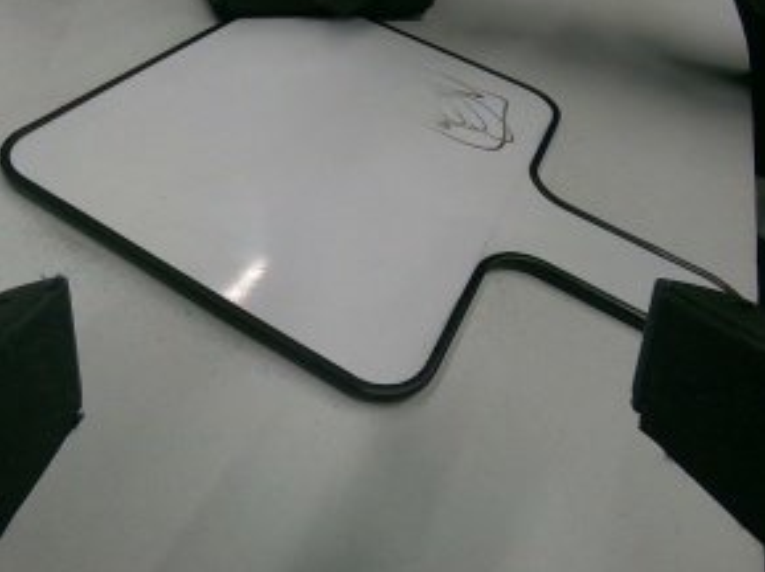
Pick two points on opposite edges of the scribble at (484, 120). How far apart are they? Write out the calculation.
True span ≈ 3.4 cm
Edge pixels: (438, 103), (510, 130)
Span in the image = √((510 - 438)² + (130 - 103)²) = 77 px
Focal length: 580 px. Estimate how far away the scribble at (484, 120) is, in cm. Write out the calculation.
Distance = focal length · true span / span in the image = 580 · 3.4 / 77 = 25.6 cm
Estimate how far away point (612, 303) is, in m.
0.195
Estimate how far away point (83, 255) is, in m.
0.175
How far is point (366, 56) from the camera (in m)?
0.280
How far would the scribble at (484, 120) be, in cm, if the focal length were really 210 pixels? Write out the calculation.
Distance = focal length · true span / span in the image = 210 · 3.4 / 77 = 9.3 cm
